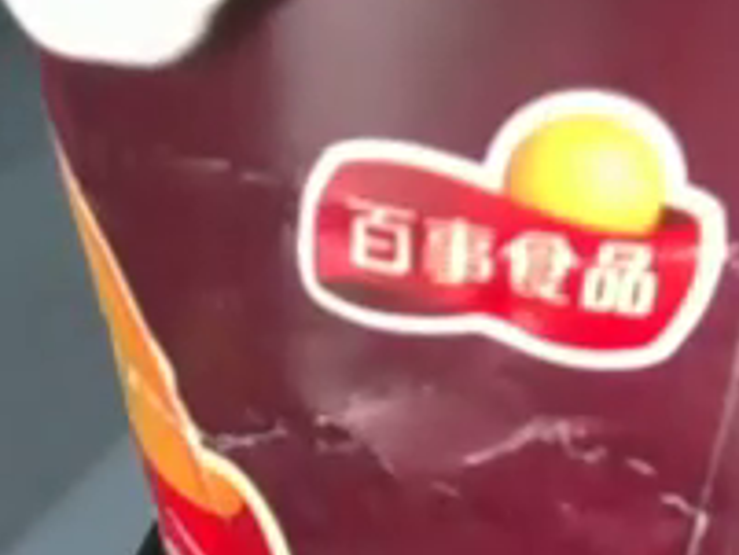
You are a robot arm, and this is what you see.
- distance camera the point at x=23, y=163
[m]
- I'd estimate 0.592 metres.
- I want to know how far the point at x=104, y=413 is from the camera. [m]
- Somewhere near 0.467 metres.
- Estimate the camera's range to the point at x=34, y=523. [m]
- The camera is 0.414 metres from the point at x=34, y=523.
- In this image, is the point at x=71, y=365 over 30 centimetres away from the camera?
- yes
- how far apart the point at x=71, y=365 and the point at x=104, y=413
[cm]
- Just about 3.0 centimetres.
